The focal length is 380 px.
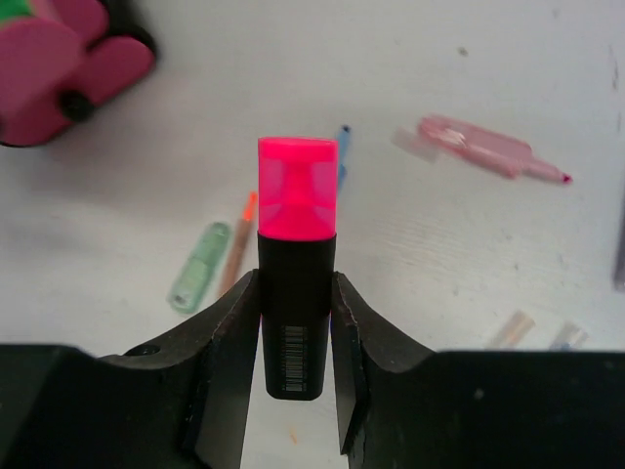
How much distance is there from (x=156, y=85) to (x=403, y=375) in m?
0.421

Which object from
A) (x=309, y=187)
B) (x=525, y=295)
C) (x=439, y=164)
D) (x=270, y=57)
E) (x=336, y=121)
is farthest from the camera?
(x=270, y=57)

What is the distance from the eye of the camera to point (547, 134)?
289 millimetres

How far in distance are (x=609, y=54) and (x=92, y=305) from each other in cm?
49.2

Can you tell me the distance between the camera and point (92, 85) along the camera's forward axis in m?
0.366

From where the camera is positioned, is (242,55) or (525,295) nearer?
(525,295)

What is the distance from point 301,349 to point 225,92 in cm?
29.8

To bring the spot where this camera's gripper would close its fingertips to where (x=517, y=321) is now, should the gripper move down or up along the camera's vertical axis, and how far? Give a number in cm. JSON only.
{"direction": "down", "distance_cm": 4.3}

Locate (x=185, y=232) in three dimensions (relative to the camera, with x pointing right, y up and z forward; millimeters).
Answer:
(-119, 8, 356)

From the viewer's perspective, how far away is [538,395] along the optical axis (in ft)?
0.106

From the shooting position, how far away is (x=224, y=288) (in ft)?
1.092

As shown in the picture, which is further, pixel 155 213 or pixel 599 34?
pixel 155 213

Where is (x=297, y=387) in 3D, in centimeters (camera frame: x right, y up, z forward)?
(-0.6, -5.9, 15.4)

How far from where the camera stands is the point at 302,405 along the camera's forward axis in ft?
1.005

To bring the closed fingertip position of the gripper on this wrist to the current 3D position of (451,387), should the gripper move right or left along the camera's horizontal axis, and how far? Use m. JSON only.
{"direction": "right", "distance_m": 0.018}

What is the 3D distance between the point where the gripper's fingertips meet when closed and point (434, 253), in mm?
179

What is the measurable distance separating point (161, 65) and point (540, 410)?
443 mm

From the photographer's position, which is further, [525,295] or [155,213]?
[155,213]

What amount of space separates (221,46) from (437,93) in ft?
0.705

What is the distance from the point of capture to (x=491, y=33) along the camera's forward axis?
0.310m

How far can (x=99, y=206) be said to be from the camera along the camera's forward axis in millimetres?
385

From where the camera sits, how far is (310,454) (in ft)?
0.982

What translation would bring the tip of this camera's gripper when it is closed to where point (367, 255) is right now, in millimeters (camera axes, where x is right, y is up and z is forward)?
(51, 4, 161)

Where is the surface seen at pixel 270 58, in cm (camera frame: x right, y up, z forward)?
(-4.0, 17.2, 35.9)

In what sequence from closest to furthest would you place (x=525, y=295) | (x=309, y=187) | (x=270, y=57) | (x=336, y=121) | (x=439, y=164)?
1. (x=309, y=187)
2. (x=525, y=295)
3. (x=439, y=164)
4. (x=336, y=121)
5. (x=270, y=57)

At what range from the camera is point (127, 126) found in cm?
39.0

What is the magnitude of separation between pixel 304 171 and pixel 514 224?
0.738 feet
